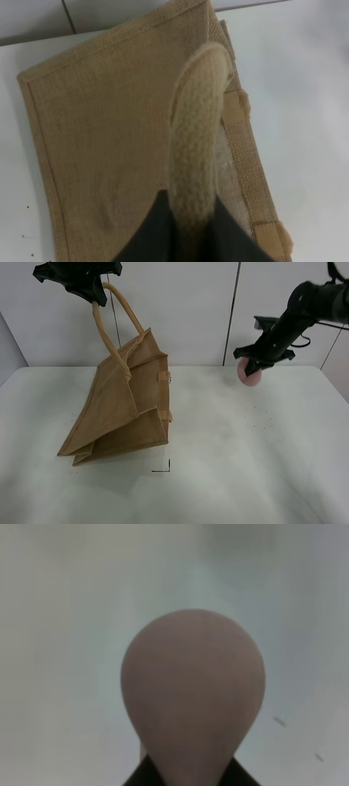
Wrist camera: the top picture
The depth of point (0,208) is 0.417 meters.
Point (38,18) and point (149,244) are 0.437 meters apart.
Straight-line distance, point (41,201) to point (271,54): 0.347 meters.
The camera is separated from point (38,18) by 0.441 meters.
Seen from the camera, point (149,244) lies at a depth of 0.085 meters.
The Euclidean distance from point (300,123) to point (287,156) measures 0.046 meters.
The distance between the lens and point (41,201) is 0.426 meters.
